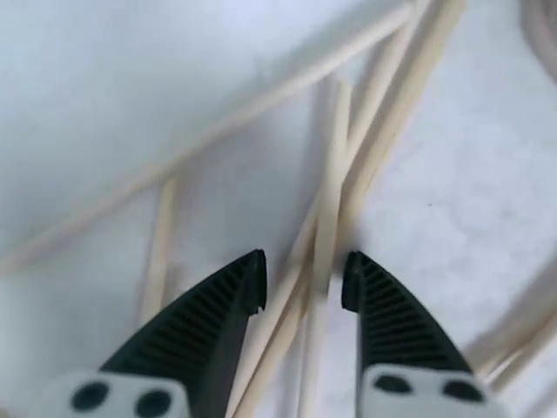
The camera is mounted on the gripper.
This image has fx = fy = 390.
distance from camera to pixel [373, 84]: 10.9 cm
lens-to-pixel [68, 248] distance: 13.3 cm
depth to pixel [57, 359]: 14.5 cm
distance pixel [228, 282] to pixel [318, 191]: 3.8 cm
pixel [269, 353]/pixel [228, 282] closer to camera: Pixel [228, 282]
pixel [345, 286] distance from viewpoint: 11.8 cm
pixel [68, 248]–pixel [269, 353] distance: 7.6 cm
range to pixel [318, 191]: 12.0 cm
